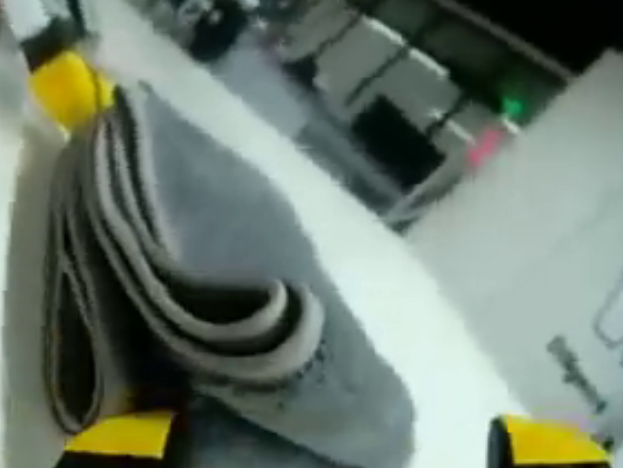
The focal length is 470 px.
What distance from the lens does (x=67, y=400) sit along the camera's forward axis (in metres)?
0.140

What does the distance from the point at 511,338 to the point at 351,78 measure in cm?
306.3

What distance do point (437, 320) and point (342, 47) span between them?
14.566 ft

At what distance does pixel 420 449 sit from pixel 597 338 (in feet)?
8.091

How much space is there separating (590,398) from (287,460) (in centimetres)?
261.1

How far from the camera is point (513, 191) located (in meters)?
2.843

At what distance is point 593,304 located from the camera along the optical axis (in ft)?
7.689

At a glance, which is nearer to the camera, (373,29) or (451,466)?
(451,466)

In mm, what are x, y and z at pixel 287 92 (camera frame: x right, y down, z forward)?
(-134, -770, 2476)

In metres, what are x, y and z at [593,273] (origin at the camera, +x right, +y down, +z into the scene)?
(1.647, 0.261, 2.405)

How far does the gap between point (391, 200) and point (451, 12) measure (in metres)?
2.482

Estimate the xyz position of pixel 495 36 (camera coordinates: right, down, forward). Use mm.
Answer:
(1708, -1810, 3844)

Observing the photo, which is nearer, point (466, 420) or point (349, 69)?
point (466, 420)

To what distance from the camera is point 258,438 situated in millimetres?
217

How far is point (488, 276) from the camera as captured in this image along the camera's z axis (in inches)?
108.44

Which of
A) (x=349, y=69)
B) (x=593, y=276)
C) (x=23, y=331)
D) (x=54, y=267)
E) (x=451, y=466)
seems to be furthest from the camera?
(x=349, y=69)

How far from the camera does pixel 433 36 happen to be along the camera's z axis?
4198 millimetres

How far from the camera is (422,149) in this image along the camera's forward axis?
11.851ft

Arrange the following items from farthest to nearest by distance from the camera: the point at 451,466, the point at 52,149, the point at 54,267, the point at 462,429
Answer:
the point at 462,429
the point at 451,466
the point at 52,149
the point at 54,267

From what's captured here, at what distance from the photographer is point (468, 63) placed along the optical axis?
12.822 feet

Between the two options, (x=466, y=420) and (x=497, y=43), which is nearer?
(x=466, y=420)

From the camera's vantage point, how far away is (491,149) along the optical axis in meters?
3.019

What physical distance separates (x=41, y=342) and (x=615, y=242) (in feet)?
9.664
